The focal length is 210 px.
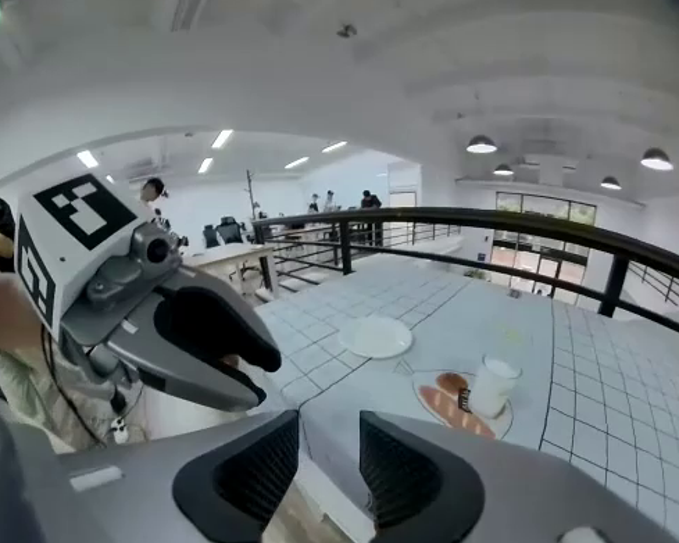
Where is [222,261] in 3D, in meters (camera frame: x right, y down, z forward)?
(-1.000, -0.107, 1.672)

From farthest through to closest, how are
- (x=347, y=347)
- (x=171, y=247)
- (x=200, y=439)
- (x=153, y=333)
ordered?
(x=347, y=347) → (x=171, y=247) → (x=153, y=333) → (x=200, y=439)

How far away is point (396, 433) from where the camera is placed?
68 millimetres

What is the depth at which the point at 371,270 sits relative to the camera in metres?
0.890

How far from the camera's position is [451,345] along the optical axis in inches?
14.75

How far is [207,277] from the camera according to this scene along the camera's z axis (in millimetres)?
155

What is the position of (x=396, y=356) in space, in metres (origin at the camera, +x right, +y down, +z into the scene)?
(0.106, 0.152, 0.356)

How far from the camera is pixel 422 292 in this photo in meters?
0.634

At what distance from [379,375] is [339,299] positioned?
322 millimetres

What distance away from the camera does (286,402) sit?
0.919 feet

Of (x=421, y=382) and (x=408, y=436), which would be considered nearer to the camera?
(x=408, y=436)

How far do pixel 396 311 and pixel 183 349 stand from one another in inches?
19.23

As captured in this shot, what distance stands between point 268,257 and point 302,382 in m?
1.789

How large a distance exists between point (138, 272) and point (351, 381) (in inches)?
12.06

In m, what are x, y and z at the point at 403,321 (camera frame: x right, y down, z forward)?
(0.152, 0.115, 0.474)

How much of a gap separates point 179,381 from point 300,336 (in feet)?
1.183

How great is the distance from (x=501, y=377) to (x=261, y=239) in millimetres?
2486

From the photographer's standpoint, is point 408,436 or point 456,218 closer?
point 408,436

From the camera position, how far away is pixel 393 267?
0.915 metres

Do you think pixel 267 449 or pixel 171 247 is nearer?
pixel 267 449

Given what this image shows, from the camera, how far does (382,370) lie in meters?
0.324

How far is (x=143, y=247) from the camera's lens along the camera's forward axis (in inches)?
4.19

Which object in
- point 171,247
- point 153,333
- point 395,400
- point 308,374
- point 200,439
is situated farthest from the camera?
point 308,374
